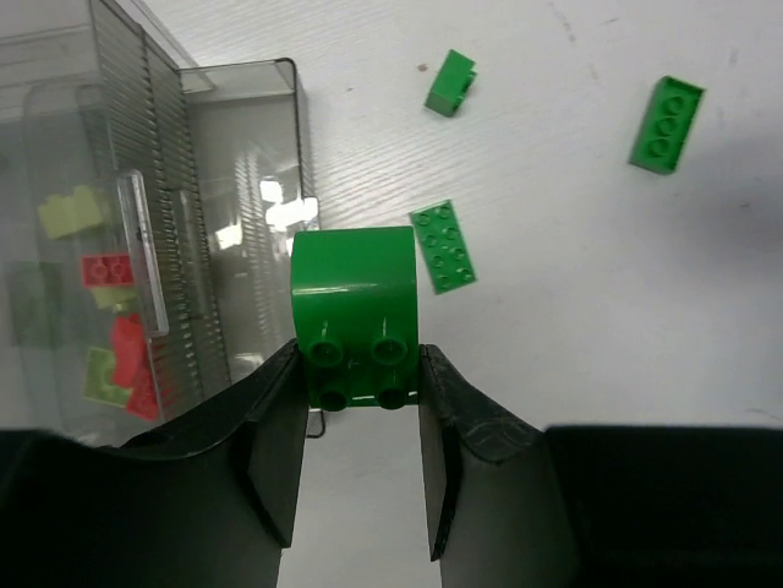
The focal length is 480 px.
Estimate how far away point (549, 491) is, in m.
0.041
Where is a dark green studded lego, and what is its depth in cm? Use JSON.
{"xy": [455, 79], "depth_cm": 32.2}
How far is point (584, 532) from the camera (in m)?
0.035
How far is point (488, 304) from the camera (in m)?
0.366
